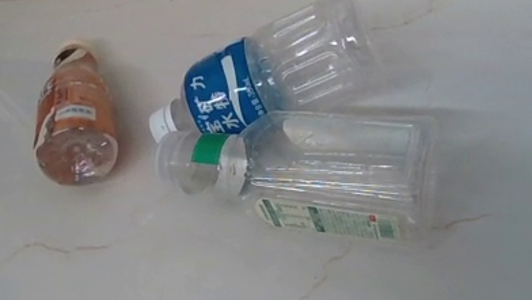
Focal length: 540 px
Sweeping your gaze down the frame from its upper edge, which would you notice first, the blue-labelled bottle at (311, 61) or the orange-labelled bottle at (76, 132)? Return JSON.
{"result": "the blue-labelled bottle"}

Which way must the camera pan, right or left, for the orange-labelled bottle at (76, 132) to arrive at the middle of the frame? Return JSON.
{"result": "left"}

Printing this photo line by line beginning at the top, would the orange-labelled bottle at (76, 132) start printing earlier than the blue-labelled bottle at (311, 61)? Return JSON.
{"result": "no"}

